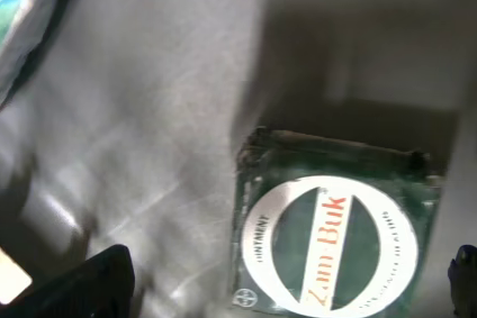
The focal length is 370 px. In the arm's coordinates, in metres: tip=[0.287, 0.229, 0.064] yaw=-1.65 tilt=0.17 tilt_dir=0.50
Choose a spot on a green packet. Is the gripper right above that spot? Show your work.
Green packet: at (336, 197)
Spot straight below the gripper: (290, 238)
Gap right in the picture: about 0.013 m
Gap up in the picture: about 0.014 m
Picture right, in the arm's axes = (cos(yaw), sin(yaw)) = (cos(-1.65), sin(-1.65)) = (-0.079, -0.997)
Picture up, in the arm's axes = (-sin(yaw), cos(yaw)) = (0.997, -0.079)
Move = gap right * picture right + gap up * picture up = 0.013 * (-0.079, -0.997) + 0.014 * (0.997, -0.079) = (0.013, -0.014) m
Goal = tip + move = (0.287, 0.229) + (0.013, -0.014) = (0.300, 0.215) m
Distance to move = sqrt(0.013^2 + (-0.014)^2) = 0.019 m
Lined up (within 0.02 m)? 0.019 < 0.02, so yes
